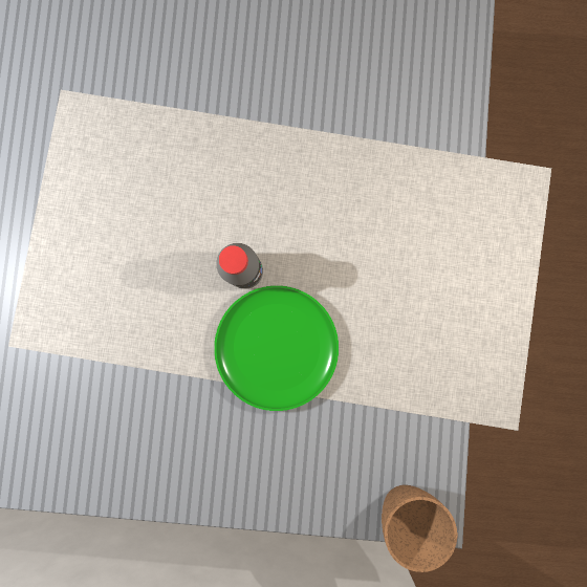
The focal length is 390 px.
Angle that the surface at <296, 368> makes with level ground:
0 degrees
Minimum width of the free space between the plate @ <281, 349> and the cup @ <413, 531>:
15cm
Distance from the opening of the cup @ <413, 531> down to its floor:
6cm
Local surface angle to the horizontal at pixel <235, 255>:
0 degrees
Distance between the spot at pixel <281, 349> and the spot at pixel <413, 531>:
29cm
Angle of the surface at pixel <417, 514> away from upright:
90 degrees
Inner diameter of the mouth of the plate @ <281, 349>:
16cm
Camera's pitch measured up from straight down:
3 degrees
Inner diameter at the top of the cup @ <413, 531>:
8cm
